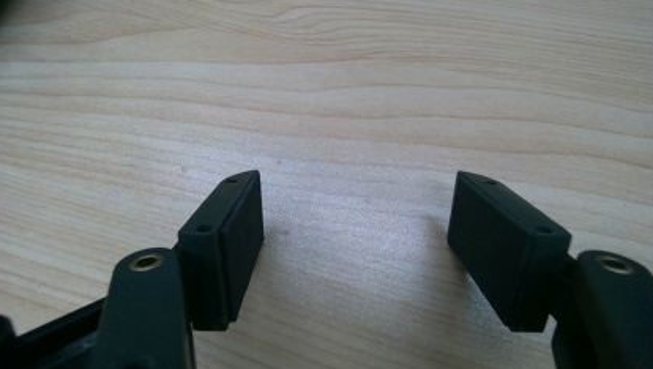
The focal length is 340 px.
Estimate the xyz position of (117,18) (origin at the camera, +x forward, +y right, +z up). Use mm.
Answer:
(160, -98, 78)

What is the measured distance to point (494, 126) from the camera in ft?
0.421

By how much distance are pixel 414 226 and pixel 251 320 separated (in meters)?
0.056

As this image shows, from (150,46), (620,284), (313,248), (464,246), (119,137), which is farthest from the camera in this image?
(150,46)

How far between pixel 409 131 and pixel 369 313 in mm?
67

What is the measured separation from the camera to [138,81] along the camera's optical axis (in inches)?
5.54

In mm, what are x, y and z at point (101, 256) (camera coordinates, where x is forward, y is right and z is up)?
(104, -68, -22)

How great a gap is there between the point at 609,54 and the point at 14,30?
265 mm

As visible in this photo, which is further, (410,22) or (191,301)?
(410,22)

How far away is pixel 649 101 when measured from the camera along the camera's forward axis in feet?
0.441

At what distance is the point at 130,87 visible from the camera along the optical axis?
13.9 cm

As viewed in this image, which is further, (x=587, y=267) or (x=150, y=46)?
(x=150, y=46)

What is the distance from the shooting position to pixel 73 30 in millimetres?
156

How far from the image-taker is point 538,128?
5.03 inches

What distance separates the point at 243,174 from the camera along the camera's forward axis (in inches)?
3.59

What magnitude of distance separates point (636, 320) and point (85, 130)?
6.36 inches

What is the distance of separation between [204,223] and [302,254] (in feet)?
0.141

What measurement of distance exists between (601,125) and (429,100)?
0.214 feet

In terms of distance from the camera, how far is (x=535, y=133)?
127mm

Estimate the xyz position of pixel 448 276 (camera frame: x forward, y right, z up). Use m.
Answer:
(0.101, 0.036, -0.027)

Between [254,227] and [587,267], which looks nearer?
[587,267]

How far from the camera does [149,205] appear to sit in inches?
4.44

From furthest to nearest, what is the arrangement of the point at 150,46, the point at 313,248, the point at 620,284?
the point at 150,46 > the point at 313,248 > the point at 620,284
